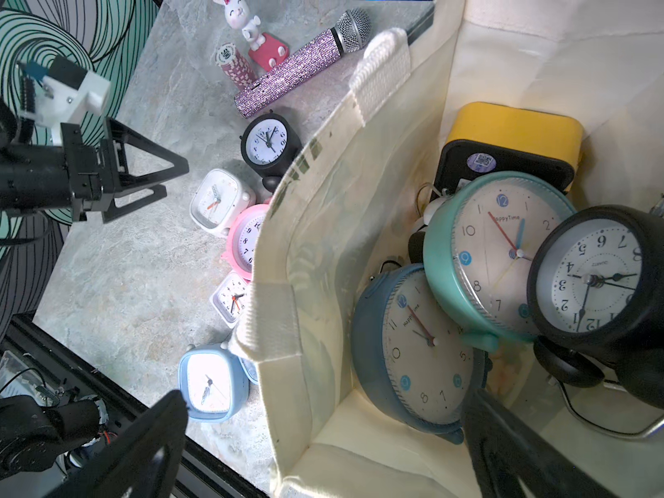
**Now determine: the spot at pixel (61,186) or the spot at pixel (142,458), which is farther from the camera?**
spot at pixel (61,186)

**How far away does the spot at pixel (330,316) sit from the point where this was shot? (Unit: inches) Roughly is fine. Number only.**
8

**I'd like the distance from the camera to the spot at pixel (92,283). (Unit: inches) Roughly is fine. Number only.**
20

